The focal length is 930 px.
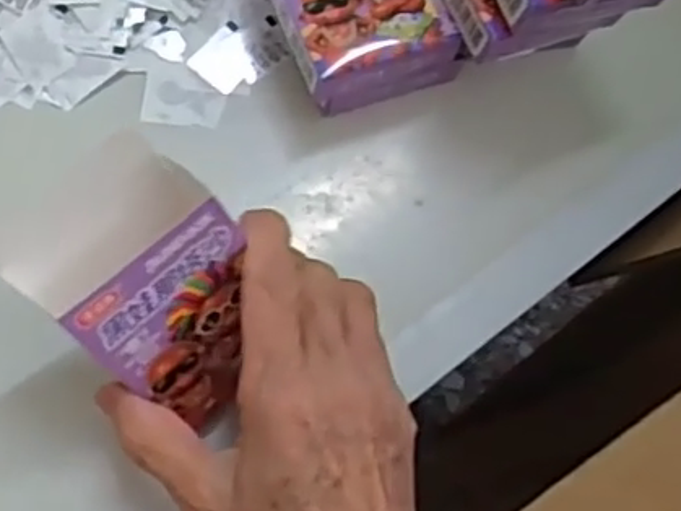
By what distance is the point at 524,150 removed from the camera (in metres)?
0.45

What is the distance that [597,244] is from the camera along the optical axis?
0.43 meters

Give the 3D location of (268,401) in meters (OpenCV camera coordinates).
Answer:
(-0.023, 0.046, 0.303)

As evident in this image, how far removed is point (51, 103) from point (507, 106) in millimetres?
214

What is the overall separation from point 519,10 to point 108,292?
0.625 ft

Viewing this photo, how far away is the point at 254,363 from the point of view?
308 millimetres

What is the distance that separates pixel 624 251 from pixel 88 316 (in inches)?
9.29

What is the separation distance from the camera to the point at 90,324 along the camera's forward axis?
0.991ft

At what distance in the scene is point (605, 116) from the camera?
455 mm

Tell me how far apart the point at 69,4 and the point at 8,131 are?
0.07 m

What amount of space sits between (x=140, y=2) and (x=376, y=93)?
11.7 cm

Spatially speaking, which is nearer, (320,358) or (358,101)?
(320,358)

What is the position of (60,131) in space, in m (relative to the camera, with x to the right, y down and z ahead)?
(-0.127, -0.056, 0.410)

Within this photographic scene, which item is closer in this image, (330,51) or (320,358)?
(320,358)

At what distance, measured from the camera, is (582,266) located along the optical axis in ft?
1.40

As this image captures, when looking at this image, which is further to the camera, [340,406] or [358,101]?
[358,101]

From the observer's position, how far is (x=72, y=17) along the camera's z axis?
1.346 feet

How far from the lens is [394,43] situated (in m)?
0.39

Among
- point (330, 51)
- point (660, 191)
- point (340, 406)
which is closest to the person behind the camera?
point (340, 406)

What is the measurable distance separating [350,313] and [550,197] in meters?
0.15

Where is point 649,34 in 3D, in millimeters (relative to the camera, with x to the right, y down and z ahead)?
(146, -106, 465)

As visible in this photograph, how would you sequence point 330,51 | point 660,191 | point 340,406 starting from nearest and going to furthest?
point 340,406 < point 330,51 < point 660,191
